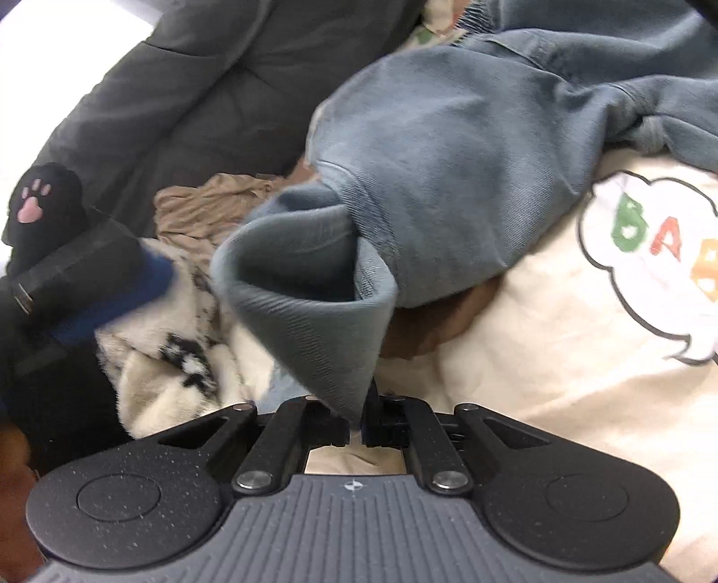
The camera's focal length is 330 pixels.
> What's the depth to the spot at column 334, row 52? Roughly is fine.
About 44cm
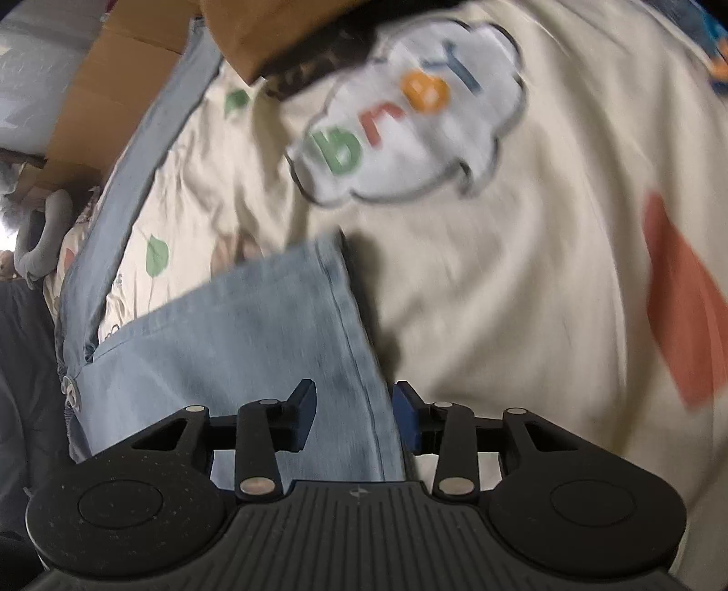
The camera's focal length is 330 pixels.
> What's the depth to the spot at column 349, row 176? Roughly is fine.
About 21cm
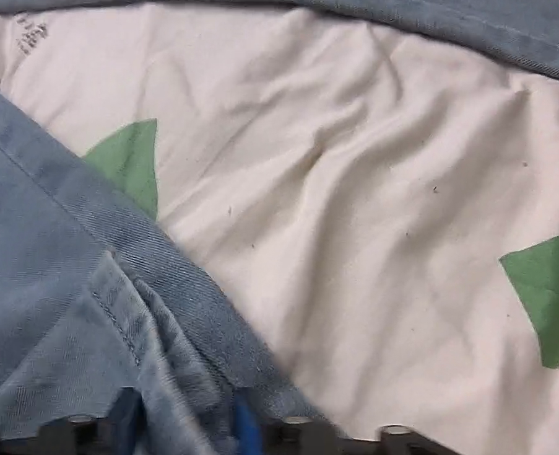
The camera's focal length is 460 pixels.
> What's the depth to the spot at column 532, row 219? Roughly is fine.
About 18cm
